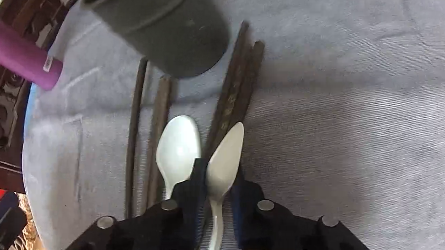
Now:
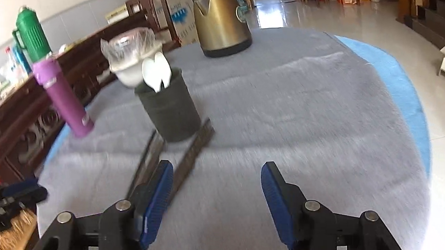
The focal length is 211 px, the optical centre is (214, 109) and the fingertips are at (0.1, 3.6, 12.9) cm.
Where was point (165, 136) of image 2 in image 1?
[166, 69]
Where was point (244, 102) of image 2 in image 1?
out of view
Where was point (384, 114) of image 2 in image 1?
out of view
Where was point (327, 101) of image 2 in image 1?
[431, 10]
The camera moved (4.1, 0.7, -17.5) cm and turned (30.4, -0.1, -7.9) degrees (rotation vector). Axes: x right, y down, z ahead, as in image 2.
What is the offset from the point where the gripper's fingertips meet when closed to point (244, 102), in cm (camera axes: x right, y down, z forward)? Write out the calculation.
Match in image 1: out of view, so can't triangulate
Depth by eye: about 37.3 cm
Right of the camera = (x - centre x) * depth / focal length = (244 - 214) * 37.3 / 211 = 5.3 cm
Down from the camera = (y - centre y) * depth / focal length = (102 - 109) * 37.3 / 211 = -1.2 cm
From the fingertips = (right, down, depth) - fingertips = (5.3, -1.2, 37.3) - (0.1, 3.6, 12.9) = (5.2, -4.8, 24.4) cm
Would closing now pinch that exact spot? no
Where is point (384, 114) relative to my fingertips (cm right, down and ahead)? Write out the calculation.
Match in image 1: out of view, so can't triangulate
Depth by eye: about 22.9 cm
Right of the camera: about 24.4 cm
Down from the camera: about 0.7 cm
From the fingertips = (right, down, depth) - fingertips = (24.4, 0.7, 22.9) - (0.1, 3.6, 12.9) = (24.3, -2.9, 10.0) cm
Would closing now pinch that exact spot? no
